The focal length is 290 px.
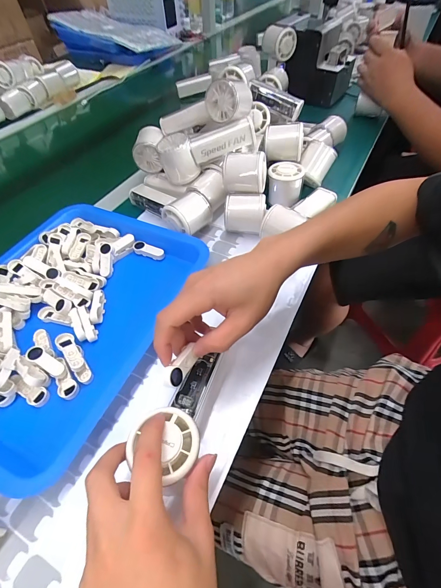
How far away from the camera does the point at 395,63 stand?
0.618m

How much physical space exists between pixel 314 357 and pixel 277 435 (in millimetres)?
696

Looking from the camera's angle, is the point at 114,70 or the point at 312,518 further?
the point at 114,70

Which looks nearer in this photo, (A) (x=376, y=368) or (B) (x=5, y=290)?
(B) (x=5, y=290)

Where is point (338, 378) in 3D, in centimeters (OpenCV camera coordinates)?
(20.0, 14.3, 49.7)

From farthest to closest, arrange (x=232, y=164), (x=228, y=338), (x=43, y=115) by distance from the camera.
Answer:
(x=43, y=115), (x=232, y=164), (x=228, y=338)

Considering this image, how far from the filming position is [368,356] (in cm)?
111.5

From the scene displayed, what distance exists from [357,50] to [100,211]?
1.019 metres

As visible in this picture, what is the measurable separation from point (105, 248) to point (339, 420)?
1.404ft

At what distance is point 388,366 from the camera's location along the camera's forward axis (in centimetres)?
46.3

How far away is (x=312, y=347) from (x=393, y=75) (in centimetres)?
84.1

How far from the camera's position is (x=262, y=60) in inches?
36.08

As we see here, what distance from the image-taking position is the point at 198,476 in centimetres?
22.6

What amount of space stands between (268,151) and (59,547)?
550 millimetres

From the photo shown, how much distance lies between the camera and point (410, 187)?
33.0cm

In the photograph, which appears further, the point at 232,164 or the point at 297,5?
the point at 297,5

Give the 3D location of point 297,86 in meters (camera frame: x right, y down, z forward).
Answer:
(0.184, -0.492, 0.697)

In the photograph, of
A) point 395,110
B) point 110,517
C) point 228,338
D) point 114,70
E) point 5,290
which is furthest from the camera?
point 114,70

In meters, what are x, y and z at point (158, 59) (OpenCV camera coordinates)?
(-0.219, -0.826, 1.036)

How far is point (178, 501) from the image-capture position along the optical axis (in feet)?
0.825

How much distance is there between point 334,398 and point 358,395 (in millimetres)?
36

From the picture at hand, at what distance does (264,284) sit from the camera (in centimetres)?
25.6

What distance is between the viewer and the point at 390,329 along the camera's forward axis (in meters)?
1.181
